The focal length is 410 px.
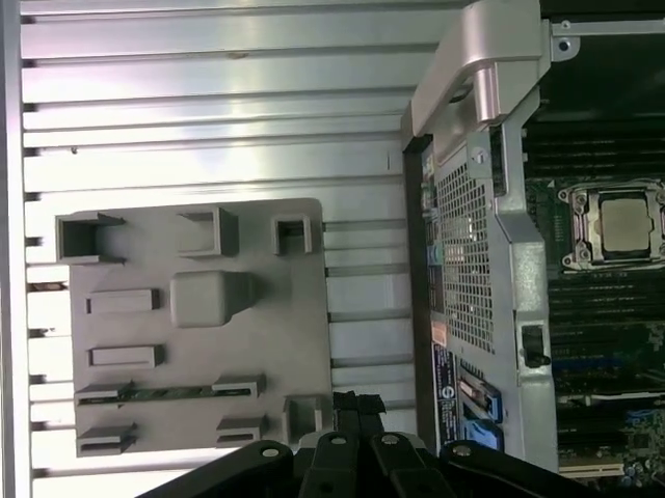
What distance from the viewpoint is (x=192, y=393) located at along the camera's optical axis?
0.34m

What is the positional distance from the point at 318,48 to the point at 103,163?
0.710 ft

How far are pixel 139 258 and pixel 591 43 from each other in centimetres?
34.6

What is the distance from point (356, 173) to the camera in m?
0.36

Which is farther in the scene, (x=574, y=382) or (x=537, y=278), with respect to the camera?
(x=574, y=382)

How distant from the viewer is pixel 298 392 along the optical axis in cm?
35.0

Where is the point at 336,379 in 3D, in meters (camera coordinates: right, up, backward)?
(0.005, -0.108, -0.357)

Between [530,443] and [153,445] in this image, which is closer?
[530,443]

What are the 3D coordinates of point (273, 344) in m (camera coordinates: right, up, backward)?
(-0.048, -0.076, -0.350)

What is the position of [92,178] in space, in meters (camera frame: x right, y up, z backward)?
(-0.209, 0.067, -0.359)

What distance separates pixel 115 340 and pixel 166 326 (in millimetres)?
44

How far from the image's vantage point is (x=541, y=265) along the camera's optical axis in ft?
0.63

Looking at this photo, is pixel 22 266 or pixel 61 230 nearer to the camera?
pixel 61 230

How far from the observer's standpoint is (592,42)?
0.21 meters

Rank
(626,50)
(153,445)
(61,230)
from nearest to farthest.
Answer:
(626,50)
(61,230)
(153,445)

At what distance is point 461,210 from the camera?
0.851ft

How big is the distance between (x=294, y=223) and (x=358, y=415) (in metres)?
0.20

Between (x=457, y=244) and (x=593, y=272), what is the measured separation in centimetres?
15.9

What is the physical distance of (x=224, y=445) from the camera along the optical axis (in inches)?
13.12

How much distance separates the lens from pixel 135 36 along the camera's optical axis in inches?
14.34

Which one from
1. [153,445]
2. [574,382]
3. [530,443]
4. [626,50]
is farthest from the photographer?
[153,445]

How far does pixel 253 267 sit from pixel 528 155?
25.2 cm

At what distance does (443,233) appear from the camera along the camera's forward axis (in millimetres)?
299
